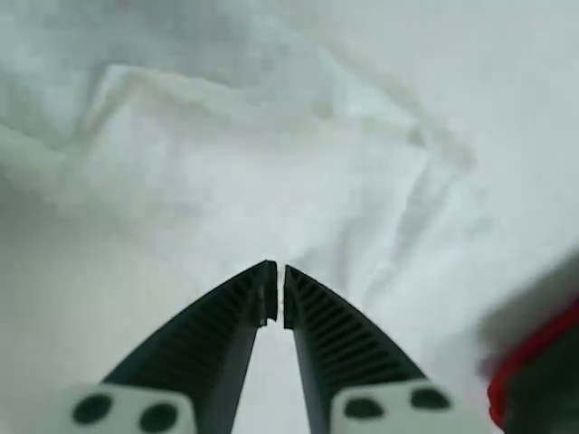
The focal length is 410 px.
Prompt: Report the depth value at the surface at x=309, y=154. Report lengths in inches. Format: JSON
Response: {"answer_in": 6.7}

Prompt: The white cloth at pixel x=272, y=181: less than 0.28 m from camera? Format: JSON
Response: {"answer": true}

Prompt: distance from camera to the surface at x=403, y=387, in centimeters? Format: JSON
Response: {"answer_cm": 7.8}

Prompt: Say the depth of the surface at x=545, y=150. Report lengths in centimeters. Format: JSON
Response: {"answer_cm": 17.1}

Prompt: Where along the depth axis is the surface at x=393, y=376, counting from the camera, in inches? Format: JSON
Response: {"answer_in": 3.3}

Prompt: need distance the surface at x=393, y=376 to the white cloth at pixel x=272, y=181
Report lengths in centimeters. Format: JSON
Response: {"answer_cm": 10.7}

